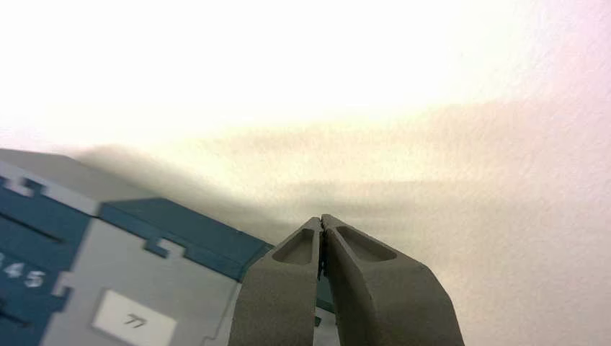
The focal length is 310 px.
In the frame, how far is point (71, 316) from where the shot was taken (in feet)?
0.598

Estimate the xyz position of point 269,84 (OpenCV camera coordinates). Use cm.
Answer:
(-2.7, -7.9, 26.8)

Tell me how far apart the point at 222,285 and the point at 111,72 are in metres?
0.229

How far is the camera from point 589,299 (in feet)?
0.787

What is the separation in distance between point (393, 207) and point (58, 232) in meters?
0.236

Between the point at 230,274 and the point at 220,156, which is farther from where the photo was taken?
the point at 220,156

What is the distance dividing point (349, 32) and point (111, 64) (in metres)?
0.219

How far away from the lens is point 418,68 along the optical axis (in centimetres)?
25.8

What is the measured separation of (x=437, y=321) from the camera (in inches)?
2.75

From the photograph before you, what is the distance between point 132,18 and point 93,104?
88mm

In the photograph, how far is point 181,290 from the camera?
17.8 cm

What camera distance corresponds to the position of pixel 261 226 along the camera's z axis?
0.262 metres

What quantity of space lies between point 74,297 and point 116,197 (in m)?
0.064

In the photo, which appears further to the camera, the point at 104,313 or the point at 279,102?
the point at 279,102

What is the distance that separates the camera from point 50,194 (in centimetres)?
18.7

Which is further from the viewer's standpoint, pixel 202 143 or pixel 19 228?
pixel 202 143

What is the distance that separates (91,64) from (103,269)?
0.666ft

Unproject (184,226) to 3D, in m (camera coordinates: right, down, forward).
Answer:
(-0.078, 0.035, 0.206)

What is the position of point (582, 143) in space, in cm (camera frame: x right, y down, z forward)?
(22.7, -2.6, 24.5)

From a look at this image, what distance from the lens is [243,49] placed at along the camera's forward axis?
0.271 meters

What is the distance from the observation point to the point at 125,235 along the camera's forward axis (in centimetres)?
18.3
